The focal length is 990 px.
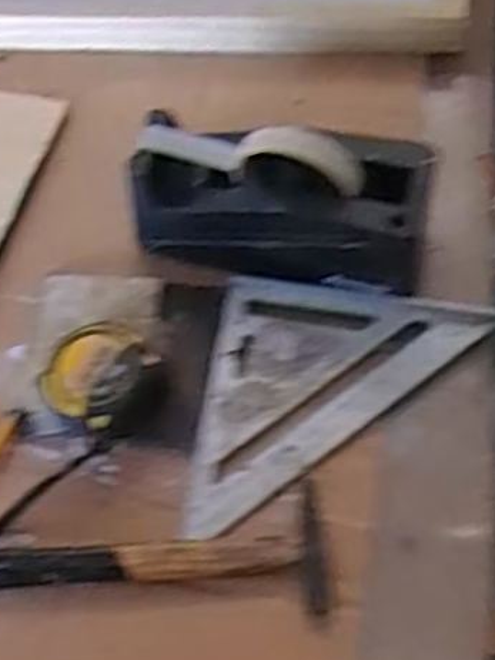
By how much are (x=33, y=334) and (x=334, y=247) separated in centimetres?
22.1

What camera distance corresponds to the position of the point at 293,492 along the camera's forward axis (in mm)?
640

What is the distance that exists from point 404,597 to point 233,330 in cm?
19.8

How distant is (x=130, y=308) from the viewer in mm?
694

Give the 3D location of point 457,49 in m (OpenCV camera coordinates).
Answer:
(0.172, -0.230, 0.786)

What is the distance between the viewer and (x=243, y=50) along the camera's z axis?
808 millimetres

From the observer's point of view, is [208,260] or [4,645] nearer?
[4,645]

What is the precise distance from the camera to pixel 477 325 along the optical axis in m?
0.669

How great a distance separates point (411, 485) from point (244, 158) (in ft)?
0.758

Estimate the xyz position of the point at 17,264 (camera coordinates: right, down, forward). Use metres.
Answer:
(-0.167, -0.049, 0.726)

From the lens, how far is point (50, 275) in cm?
71.7

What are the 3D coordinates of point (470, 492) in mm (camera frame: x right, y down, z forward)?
(137, 97, 629)

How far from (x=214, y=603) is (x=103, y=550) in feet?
0.240

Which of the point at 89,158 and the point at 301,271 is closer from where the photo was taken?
the point at 301,271

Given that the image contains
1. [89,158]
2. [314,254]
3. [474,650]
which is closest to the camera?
[474,650]

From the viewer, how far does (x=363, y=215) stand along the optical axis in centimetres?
61.4

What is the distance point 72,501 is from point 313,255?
0.218 m

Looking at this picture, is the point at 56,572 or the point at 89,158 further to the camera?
the point at 89,158

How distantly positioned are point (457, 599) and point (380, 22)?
445 millimetres

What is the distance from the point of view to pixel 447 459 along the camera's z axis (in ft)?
2.108

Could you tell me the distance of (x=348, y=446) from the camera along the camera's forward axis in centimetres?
64.7

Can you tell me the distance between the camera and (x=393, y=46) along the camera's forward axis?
31.17 inches

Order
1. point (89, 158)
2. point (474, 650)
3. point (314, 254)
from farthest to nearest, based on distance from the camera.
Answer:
point (89, 158) → point (314, 254) → point (474, 650)
